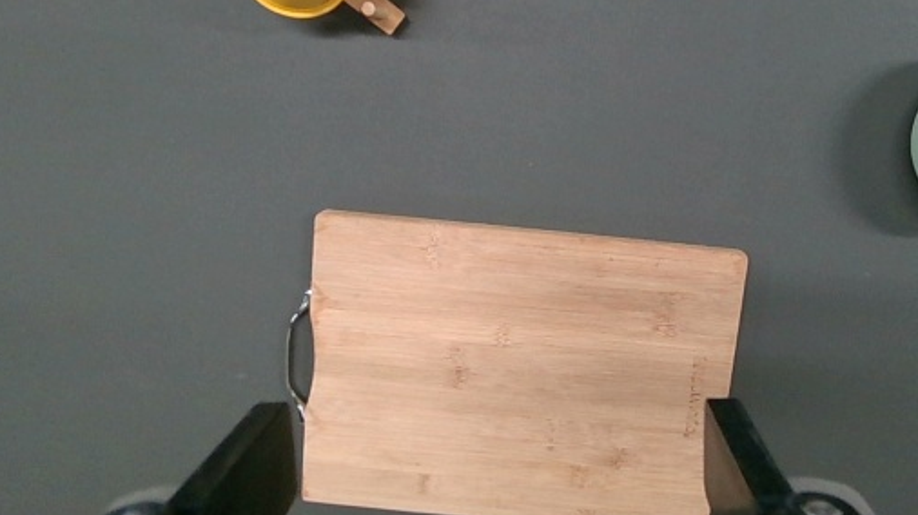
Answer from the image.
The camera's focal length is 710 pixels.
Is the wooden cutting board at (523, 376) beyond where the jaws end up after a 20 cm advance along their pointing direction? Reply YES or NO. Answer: YES
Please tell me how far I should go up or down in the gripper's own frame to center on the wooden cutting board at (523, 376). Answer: 12.4 cm down
